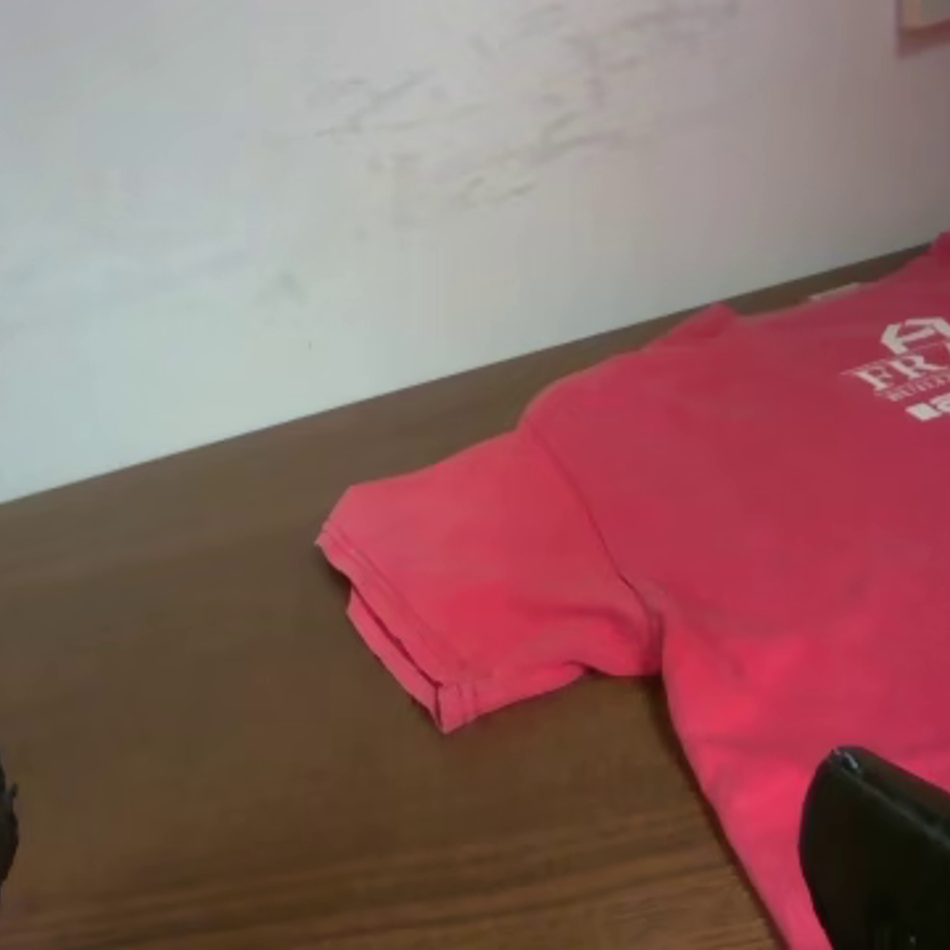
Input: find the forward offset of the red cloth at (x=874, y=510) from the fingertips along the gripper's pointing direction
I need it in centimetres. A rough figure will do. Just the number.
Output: 26
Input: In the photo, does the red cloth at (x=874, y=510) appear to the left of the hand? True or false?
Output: False.
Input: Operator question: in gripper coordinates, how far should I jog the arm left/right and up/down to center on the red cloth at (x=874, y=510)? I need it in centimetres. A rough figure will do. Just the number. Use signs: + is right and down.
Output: 20, 10
